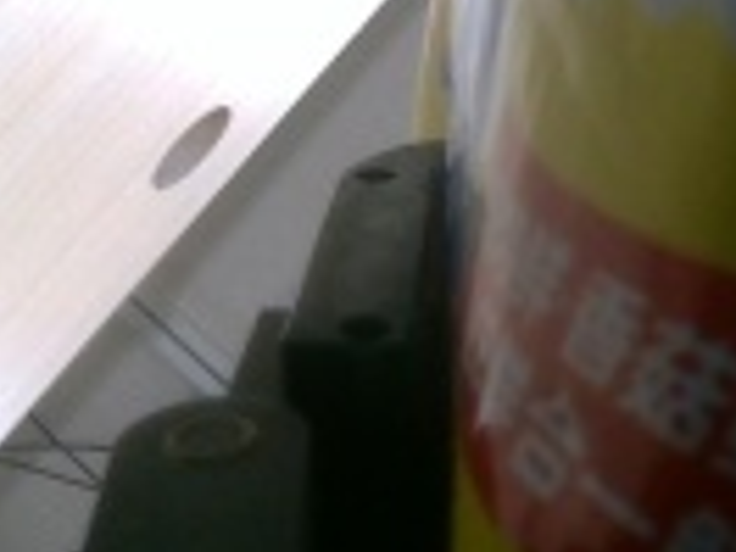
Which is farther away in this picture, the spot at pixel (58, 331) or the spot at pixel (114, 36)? The spot at pixel (58, 331)
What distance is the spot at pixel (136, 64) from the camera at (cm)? 38.4 cm
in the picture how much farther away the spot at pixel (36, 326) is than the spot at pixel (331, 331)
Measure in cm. 37.1 cm
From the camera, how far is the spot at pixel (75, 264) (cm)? 45.4 cm
